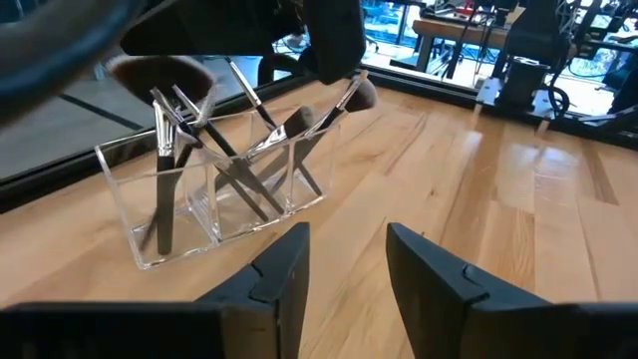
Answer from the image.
Distance of the surface at (173, 33) from the lens? I need it in inches.
Answer:
6.6
which one is more distant the surface at (463, 105) or the surface at (83, 105)
Answer:
surface at (83, 105)
Is the surface at (69, 234) less than 25 inches from the camera? (yes/no)
Answer:
Yes.
what depth is the surface at (116, 221) at
I need it in inches.
Answer:
10.7
